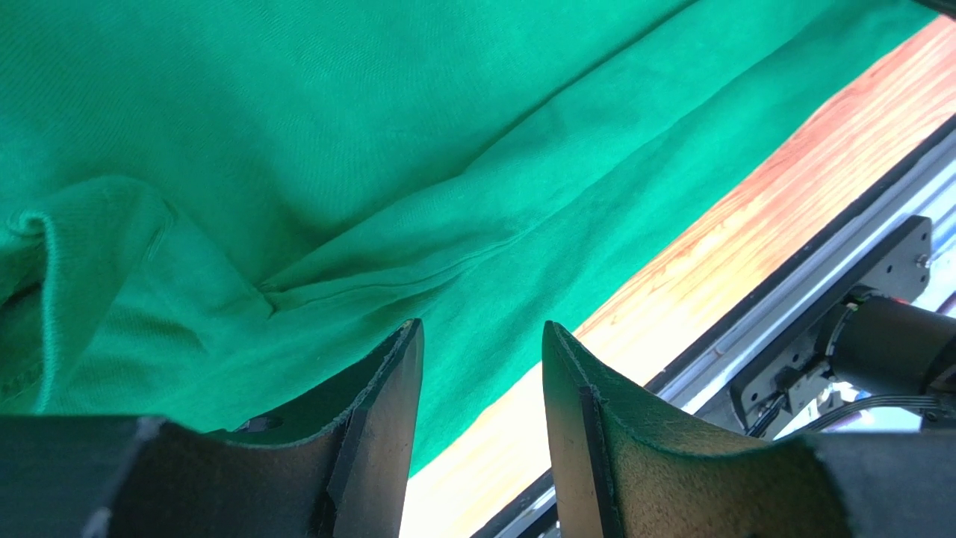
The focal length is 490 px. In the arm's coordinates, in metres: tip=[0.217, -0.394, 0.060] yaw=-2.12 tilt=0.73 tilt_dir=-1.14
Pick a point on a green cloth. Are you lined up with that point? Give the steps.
Green cloth: at (307, 170)
Spot straight below the gripper: (435, 295)
Error right in the image ≈ -0.041 m
Error up in the image ≈ 0.048 m
Image right, in the arm's axes = (cos(yaw), sin(yaw)) = (cos(-2.12), sin(-2.12)) = (-0.522, -0.853)
Image up, in the arm's axes = (-sin(yaw), cos(yaw)) = (0.853, -0.522)
Move = error right * image right + error up * image up = -0.041 * (-0.522, -0.853) + 0.048 * (0.853, -0.522) = (0.062, 0.010) m
New position = tip + move = (0.217, -0.394) + (0.062, 0.010) = (0.279, -0.384) m
Length of the move = sqrt(0.062^2 + 0.010^2) = 0.063 m
Lined up (within 0.02 m)? 0.063 >= 0.02, so no
